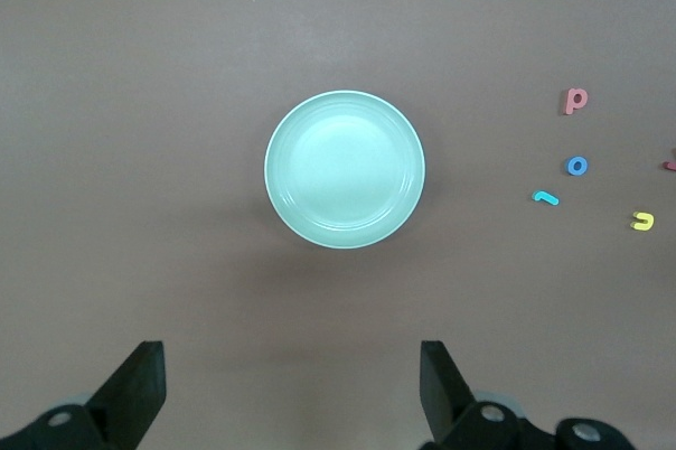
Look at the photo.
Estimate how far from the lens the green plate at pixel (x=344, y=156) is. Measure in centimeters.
About 55.0 centimetres.

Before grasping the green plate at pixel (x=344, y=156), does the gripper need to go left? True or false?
False.

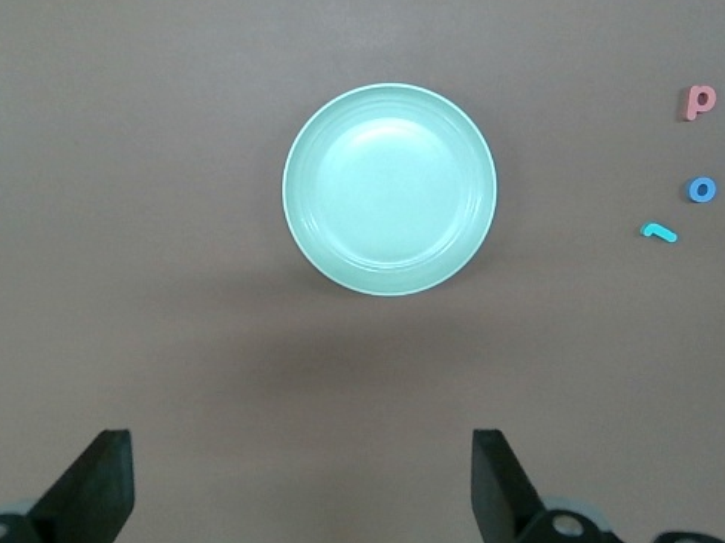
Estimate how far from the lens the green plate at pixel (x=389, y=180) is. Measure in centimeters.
About 55.0 centimetres.

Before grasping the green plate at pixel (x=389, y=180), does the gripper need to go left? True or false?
False.

